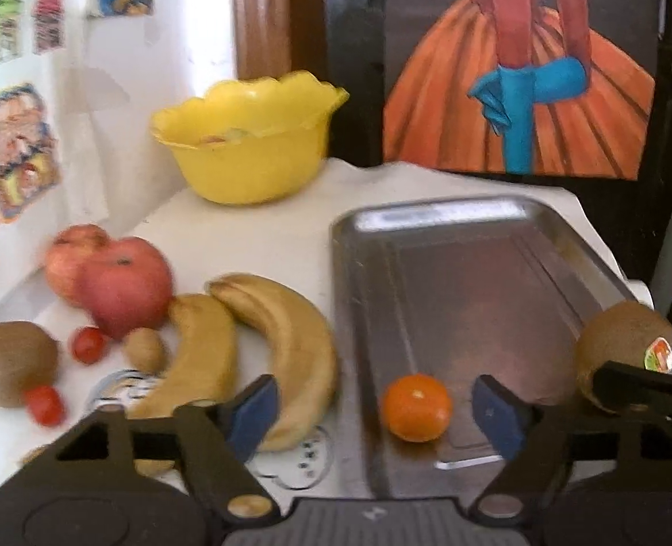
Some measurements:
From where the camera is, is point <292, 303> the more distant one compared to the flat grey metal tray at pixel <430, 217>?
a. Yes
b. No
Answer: b.
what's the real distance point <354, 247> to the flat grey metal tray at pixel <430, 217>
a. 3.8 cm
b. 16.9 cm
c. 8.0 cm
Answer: c.
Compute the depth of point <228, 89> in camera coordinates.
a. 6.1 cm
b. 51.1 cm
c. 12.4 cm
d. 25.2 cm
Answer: b.
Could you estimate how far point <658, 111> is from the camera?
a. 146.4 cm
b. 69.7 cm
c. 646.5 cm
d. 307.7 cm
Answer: b.
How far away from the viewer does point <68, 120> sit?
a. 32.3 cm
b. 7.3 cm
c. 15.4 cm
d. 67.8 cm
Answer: a.
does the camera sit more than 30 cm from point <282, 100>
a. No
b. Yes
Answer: b.
